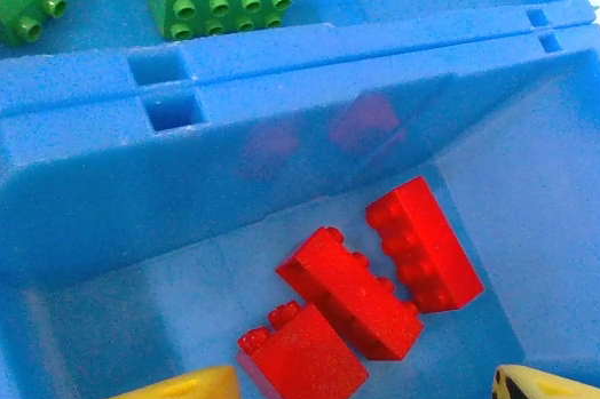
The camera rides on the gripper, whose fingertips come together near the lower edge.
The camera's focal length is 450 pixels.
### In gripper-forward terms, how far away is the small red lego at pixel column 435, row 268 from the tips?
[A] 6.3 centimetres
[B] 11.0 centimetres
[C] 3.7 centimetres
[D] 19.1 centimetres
B

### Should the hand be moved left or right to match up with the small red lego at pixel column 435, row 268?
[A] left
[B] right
B

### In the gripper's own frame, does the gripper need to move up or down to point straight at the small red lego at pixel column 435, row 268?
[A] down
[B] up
A

